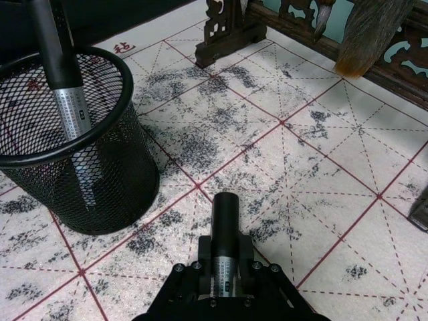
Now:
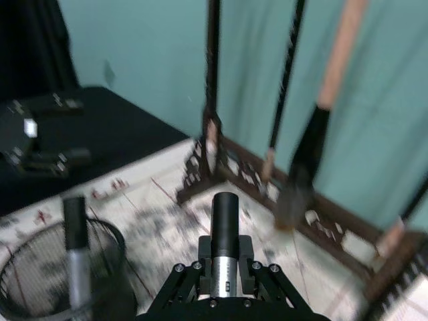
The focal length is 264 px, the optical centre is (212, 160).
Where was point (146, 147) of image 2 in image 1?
[154, 6]
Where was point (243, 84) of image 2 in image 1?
out of view
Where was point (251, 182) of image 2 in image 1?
[301, 14]
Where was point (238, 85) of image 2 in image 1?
out of view
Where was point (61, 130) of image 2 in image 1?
out of view
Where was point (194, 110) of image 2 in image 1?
out of view
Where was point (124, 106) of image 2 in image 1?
out of view
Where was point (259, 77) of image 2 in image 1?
out of view
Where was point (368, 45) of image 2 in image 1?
out of view
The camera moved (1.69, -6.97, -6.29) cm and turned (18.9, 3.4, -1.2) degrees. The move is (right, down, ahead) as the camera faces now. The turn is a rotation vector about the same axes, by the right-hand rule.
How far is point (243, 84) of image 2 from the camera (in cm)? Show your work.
Match in image 1: out of view, so can't triangulate
Estimated depth ≈ 40.6 cm
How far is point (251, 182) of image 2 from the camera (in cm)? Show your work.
Match in image 1: (301, 14)
Lens distortion: small
Without the rotation = (301, 14) rotated by (-18.9, -3.4, 1.2) degrees = (277, 116)
Shift in y = 116 - 182 = -66 px
Pixels from centre = 116 - 160 = -44 px
Depth = (focal length * move down - pixels from centre * move ahead) / shift = (264 * (-6.97) - (-44) * (-6.29)) / (-66) = (-1840.08 - 276.76) / (-66) = -2116.84 / (-66) = 32.1 cm
